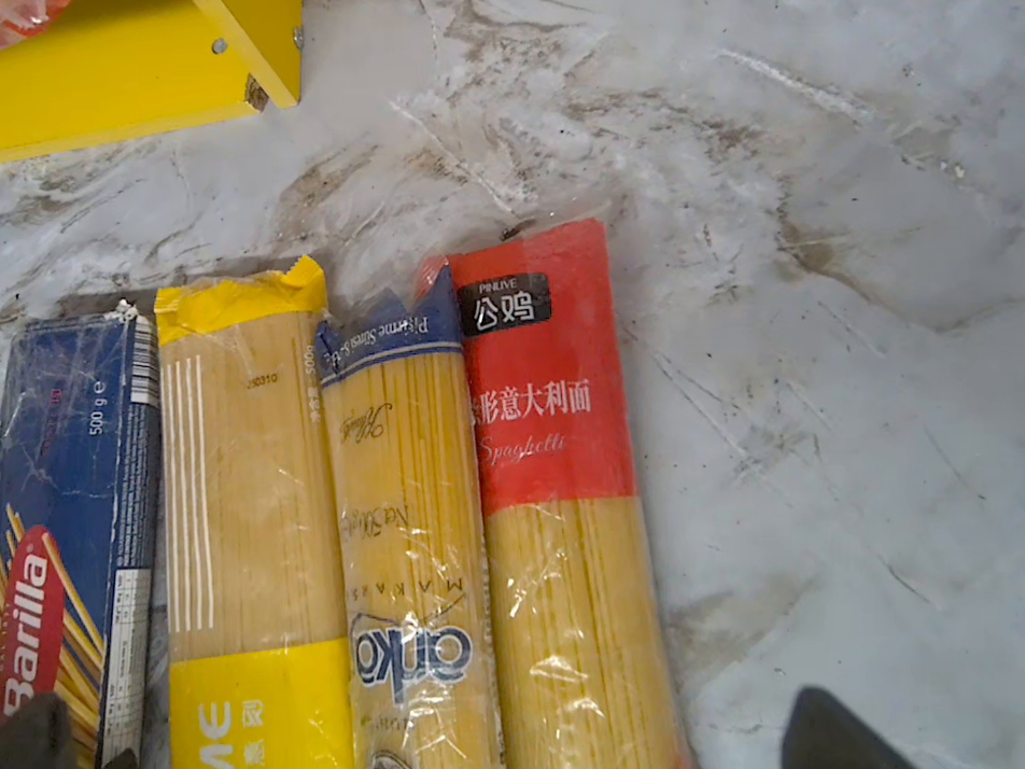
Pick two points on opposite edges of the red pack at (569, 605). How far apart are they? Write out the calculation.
Real span ≈ 5.9 cm
Edges: (492, 618), (655, 592)
Span in pixels = sqrt((655 - 492)^2 + (618 - 592)^2) = 165 px
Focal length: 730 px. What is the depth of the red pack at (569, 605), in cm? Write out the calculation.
Distance = focal length * real span / span in pixels = 730 * 5.9 / 165 = 26.1 cm
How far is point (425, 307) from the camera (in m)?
0.29
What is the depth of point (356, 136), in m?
0.37
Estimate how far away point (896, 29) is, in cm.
31.5
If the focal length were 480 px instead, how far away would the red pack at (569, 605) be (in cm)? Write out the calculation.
Distance = focal length * real span / span in pixels = 480 * 5.9 / 165 = 17.2 cm
